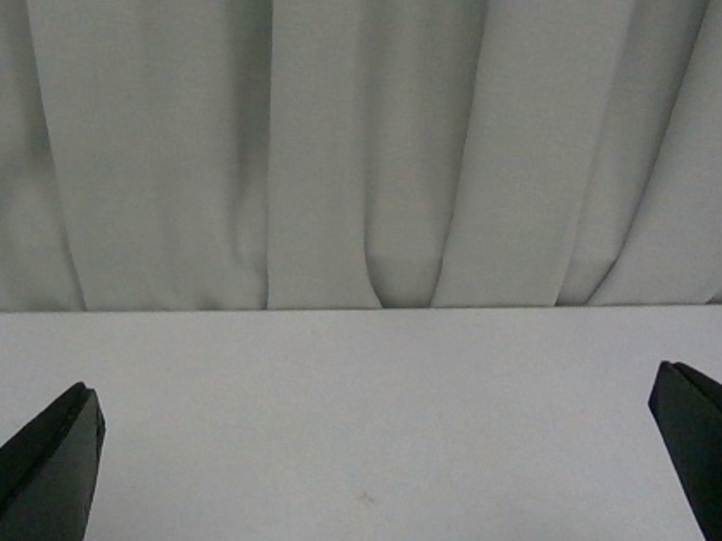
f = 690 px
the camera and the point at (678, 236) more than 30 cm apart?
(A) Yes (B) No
A
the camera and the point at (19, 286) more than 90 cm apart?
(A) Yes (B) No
B
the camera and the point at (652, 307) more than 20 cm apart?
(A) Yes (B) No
A
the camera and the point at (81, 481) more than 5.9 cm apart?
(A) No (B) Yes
B
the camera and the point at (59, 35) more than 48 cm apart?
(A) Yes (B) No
B
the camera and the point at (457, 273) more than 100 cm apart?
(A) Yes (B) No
B
